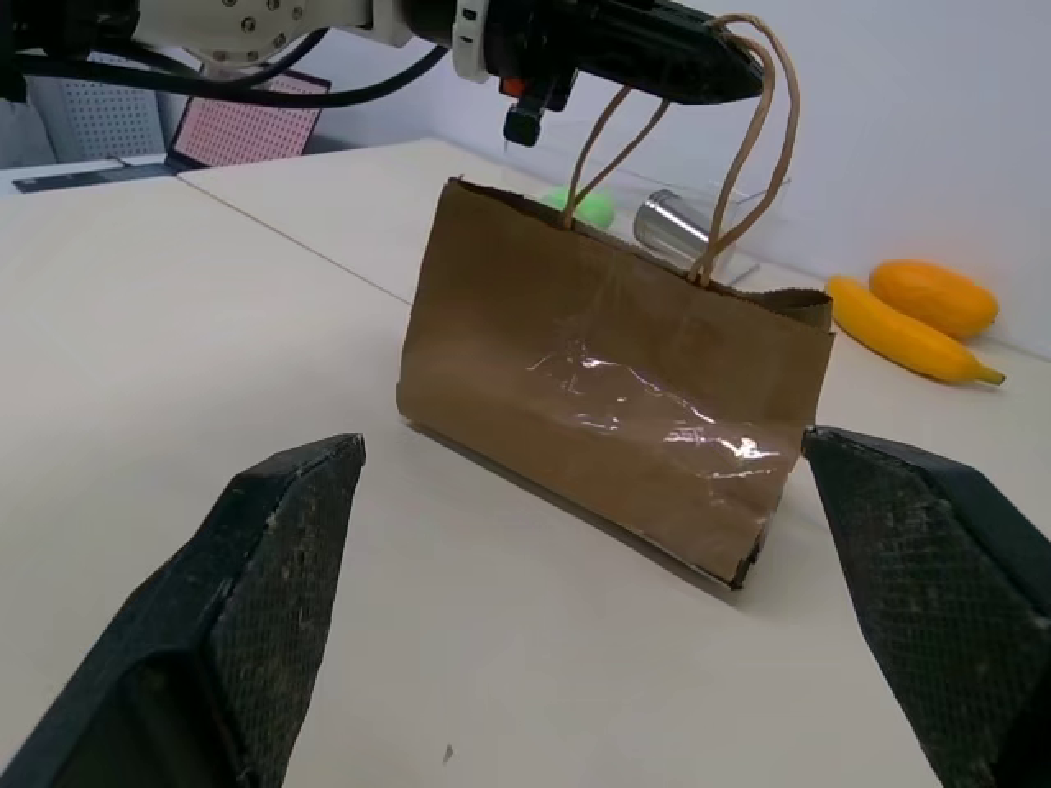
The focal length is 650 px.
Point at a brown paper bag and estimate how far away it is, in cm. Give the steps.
Pixel: (651, 394)
Edges: (557, 492), (647, 254)
Size in pixels = sqrt((647 - 557)^2 + (492 - 254)^2) = 254 px
Actual size: about 12.8 cm
Distance from the camera = focal length * actual size / size in pixels = 650 * 12.8 / 254 = 32.8 cm
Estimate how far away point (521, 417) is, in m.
0.339
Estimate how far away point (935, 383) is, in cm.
54.0
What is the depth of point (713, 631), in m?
0.298
